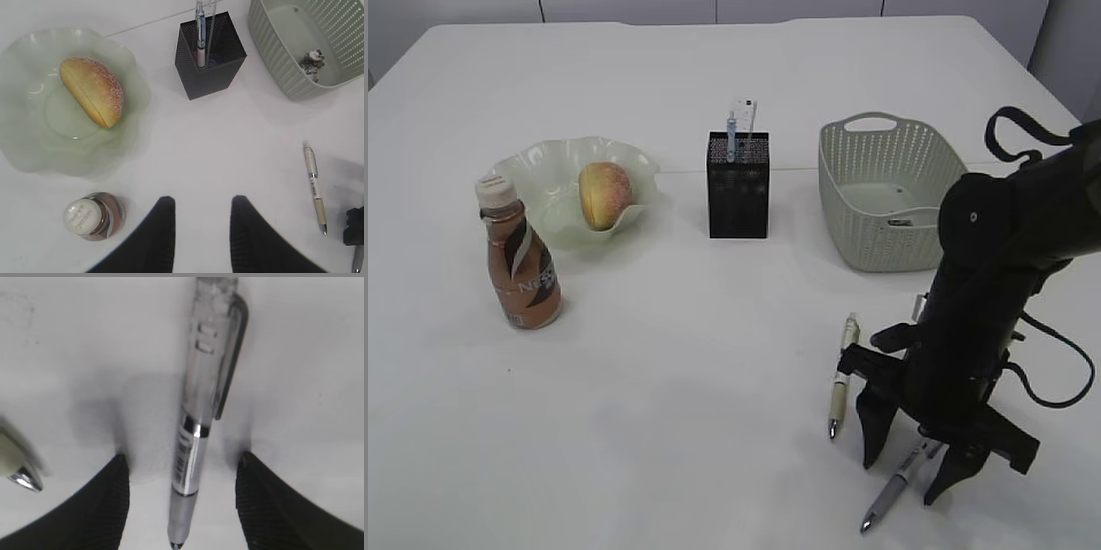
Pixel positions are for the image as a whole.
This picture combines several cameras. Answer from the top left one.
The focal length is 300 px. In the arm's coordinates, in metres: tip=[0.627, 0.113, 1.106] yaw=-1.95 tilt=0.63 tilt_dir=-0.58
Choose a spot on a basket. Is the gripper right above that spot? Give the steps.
Basket: at (277, 62)
Spot straight below the gripper: (165, 215)
Gap right in the image ≈ 0.163 m
Gap up in the image ≈ 0.233 m
Image right, in the arm's axes = (cos(yaw), sin(yaw)) = (cos(-1.95), sin(-1.95)) = (-0.370, -0.929)
Image up, in the arm's axes = (-sin(yaw), cos(yaw)) = (0.929, -0.370)
Move = gap right × image right + gap up × image up = 0.163 × (-0.370, -0.929) + 0.233 × (0.929, -0.370) = (0.156, -0.238) m
Goal = tip + move = (0.627, 0.113) + (0.156, -0.238) = (0.783, -0.125) m
Length of the move = √(0.156² + (-0.238)²) = 0.285 m
Lined up (within 0.02 m)? 0.285 ≥ 0.02, so no
